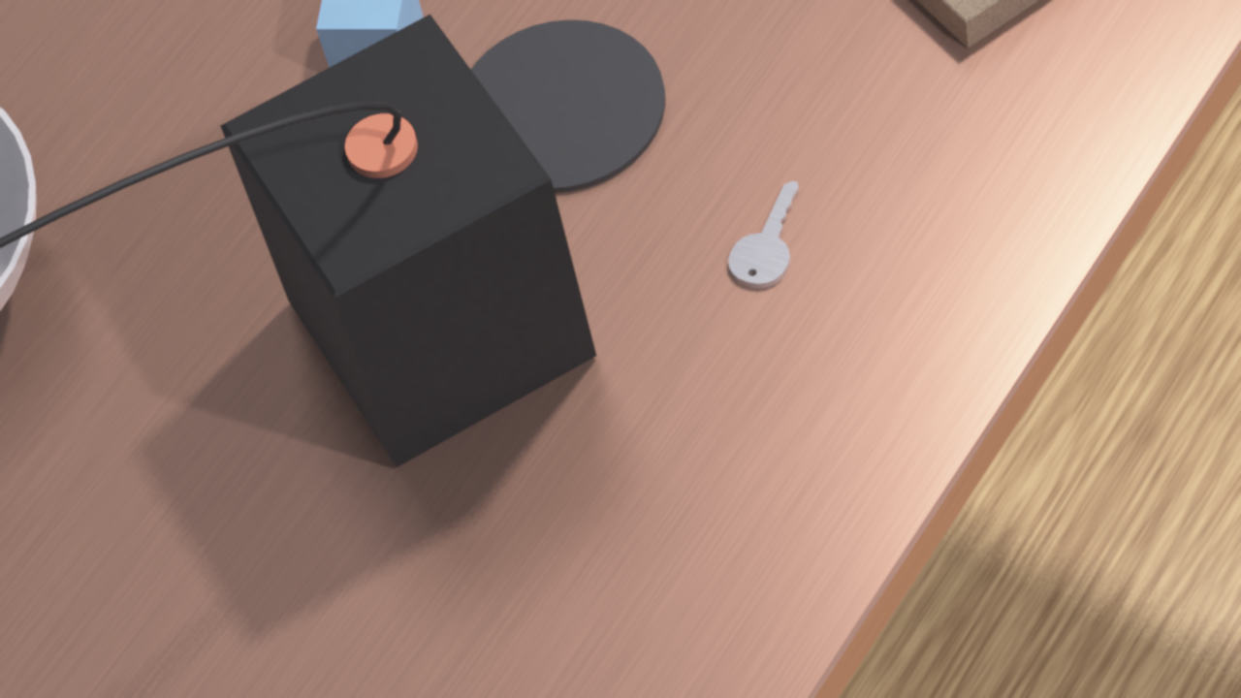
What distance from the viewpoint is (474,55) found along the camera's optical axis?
1.609 metres

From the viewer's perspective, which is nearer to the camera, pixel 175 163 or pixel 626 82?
pixel 175 163

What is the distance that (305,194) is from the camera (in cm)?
140.1

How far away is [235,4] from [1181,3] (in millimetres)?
460

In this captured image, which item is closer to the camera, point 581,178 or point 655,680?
point 655,680

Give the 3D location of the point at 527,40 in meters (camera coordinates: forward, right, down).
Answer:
(1.605, -0.044, -0.148)

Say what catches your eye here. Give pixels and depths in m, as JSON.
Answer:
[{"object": "coaster", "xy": [576, 97], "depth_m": 1.582}]

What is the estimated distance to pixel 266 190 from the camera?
1.406 metres

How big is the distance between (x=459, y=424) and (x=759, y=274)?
0.501 feet

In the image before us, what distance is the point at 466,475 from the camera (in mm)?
1479

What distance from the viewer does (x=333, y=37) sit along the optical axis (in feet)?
5.198

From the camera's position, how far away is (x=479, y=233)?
4.565 ft

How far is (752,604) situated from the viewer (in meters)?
1.424

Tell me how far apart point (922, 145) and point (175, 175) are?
35.5 cm

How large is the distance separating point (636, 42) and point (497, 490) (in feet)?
0.818

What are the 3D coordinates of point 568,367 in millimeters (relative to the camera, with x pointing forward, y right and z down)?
(1497, -23, 8)

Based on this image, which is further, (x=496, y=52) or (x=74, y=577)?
(x=496, y=52)

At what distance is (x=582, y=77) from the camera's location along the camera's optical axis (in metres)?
1.588
